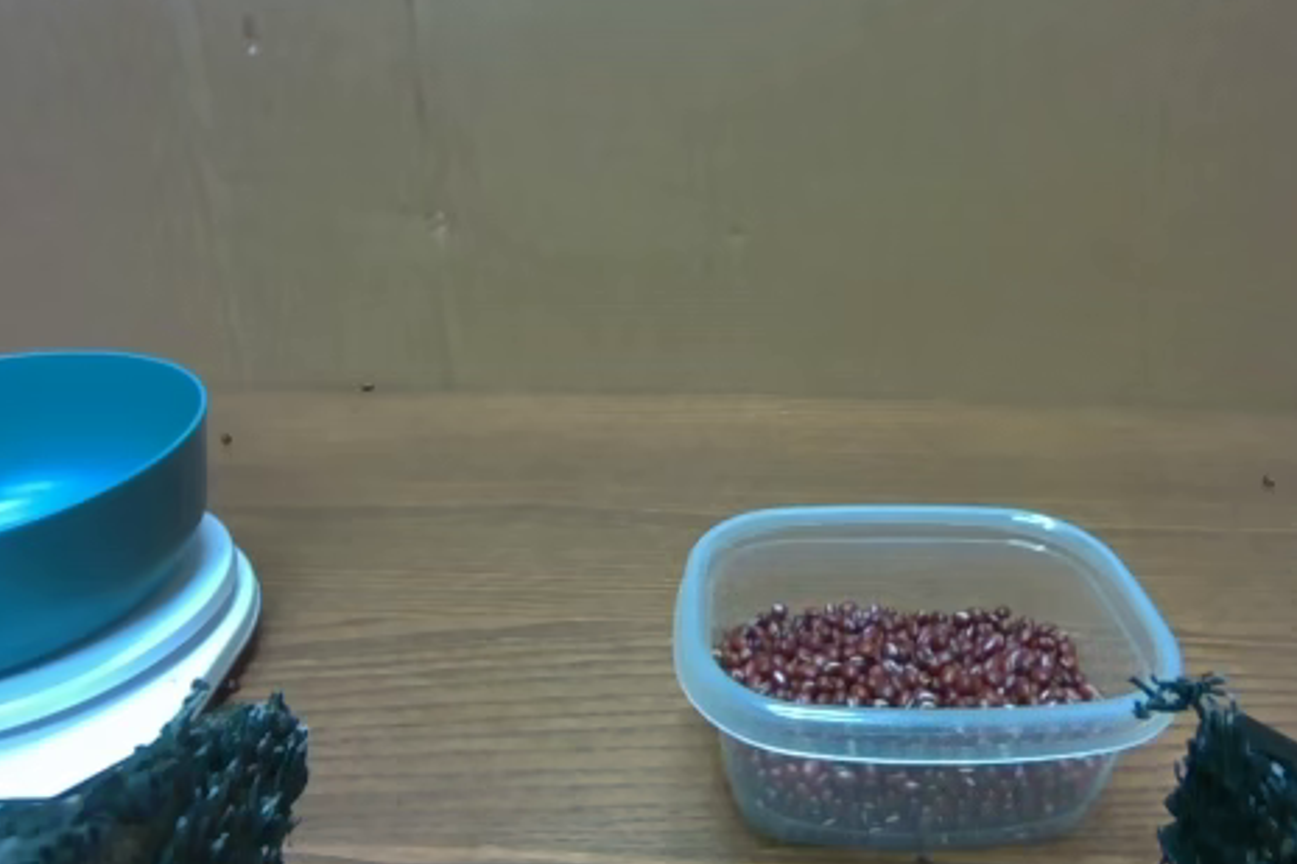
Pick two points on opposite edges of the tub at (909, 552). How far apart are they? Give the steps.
True span ~ 12.1 cm
Edge pixels: (929, 507), (929, 848)
Span in pixels = 848 - 507 = 341 px
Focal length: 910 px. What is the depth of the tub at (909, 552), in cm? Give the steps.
Depth = focal length * true span / span in pixels = 910 * 12.1 / 341 = 32.3 cm
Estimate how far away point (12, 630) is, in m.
0.294
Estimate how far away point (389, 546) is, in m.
0.455
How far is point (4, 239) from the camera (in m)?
0.581
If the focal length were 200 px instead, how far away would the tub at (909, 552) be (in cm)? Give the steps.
Depth = focal length * true span / span in pixels = 200 * 12.1 / 341 = 7.1 cm
